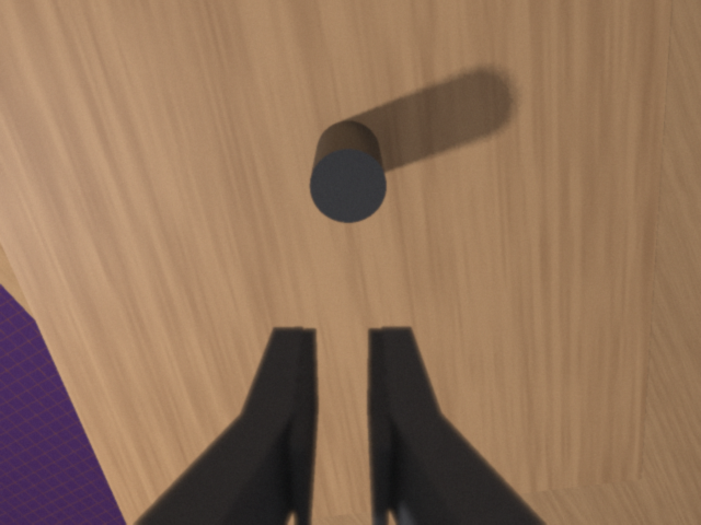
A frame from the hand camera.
What's the z-distance of the spot at pixel (608, 303) from the camera? Round it. -> 27 cm
How much distance separates the camera from the cylinder located at (347, 173)? Round it. -> 19 cm
Is the spot at pixel (53, 389) more than 60 cm from where the picture was taken? -> yes
Check: the spot at pixel (179, 441) nearer than 20 cm to camera? -> no
Please compare the spot at pixel (624, 430) and the spot at pixel (681, 176) and say which is nearer to the camera. -> the spot at pixel (681, 176)
